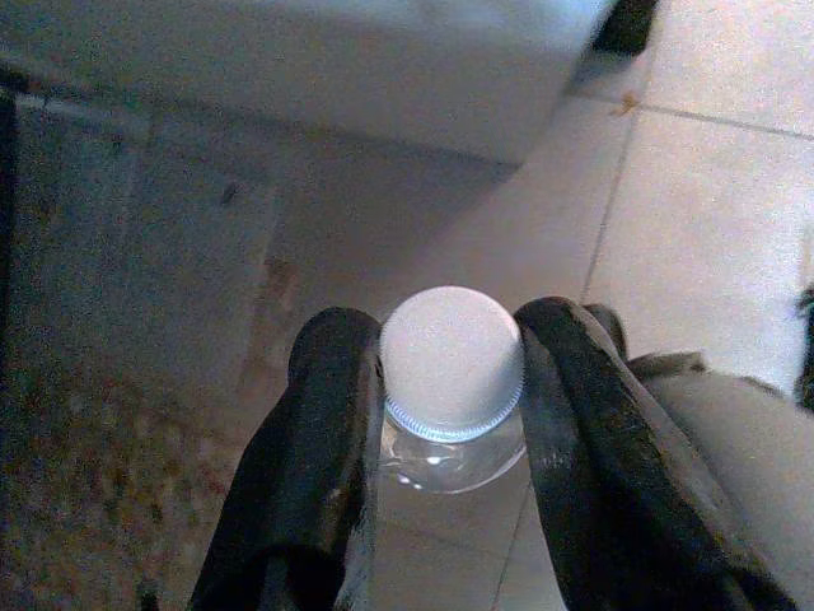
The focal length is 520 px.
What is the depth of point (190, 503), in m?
0.743
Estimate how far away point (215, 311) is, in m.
0.687
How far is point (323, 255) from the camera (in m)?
0.649
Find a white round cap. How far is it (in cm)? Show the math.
Location: (450, 340)
Edge pixels: (452, 287), (452, 442)
Size in pixels = 442 − 287 = 155 px
Actual size ≈ 2.9 cm
Distance = focal length × actual size ÷ size in pixels = 520 × 2.9 ÷ 155 = 9.7 cm
